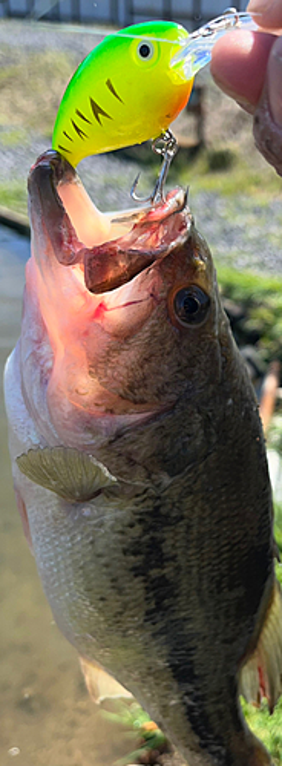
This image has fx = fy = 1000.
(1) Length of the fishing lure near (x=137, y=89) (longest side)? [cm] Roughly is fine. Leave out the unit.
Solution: 7
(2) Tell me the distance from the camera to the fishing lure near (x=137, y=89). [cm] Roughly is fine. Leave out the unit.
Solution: 31
